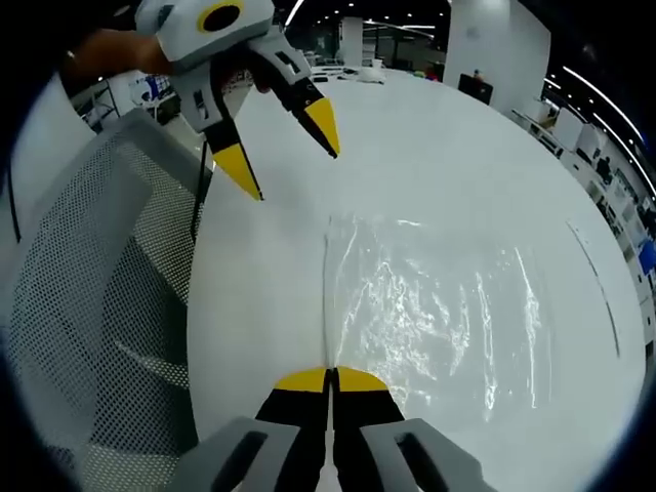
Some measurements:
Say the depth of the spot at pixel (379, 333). 13.8 cm
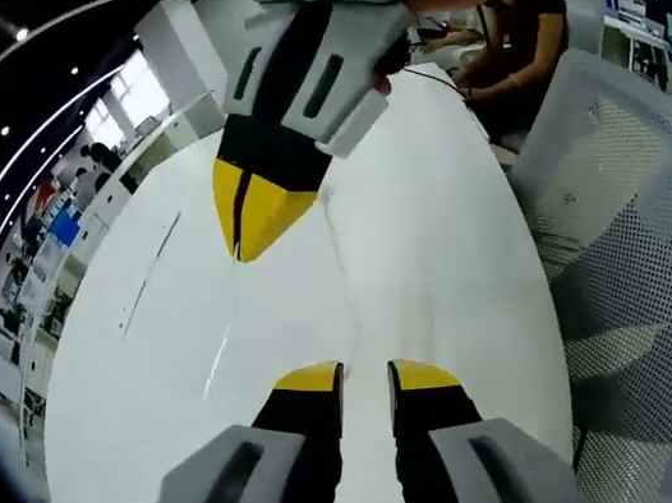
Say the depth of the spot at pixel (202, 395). 23.2 cm
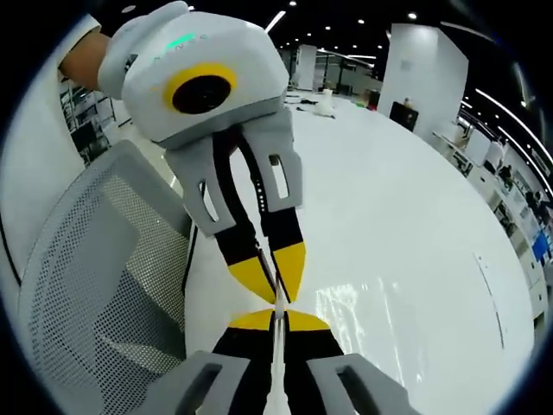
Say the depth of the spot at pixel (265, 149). 9.2 cm
